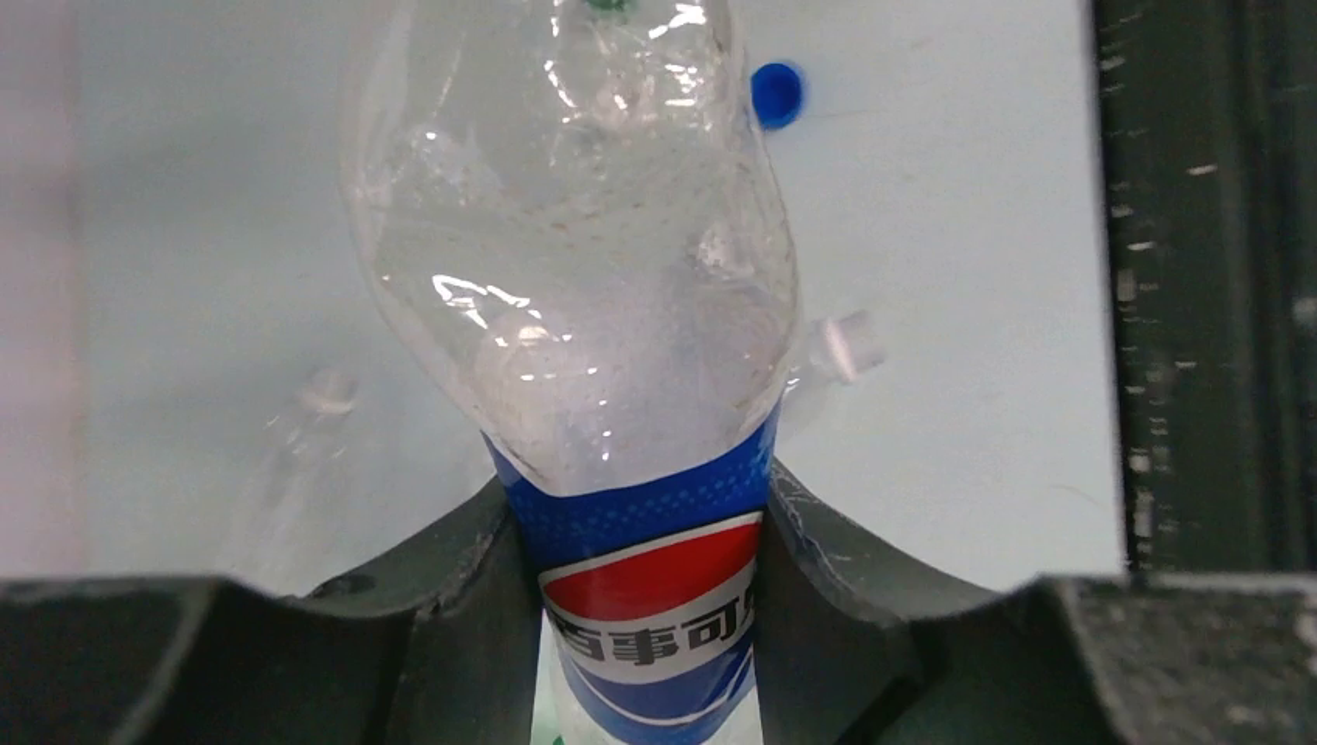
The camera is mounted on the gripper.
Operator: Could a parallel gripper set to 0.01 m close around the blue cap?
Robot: Nope.
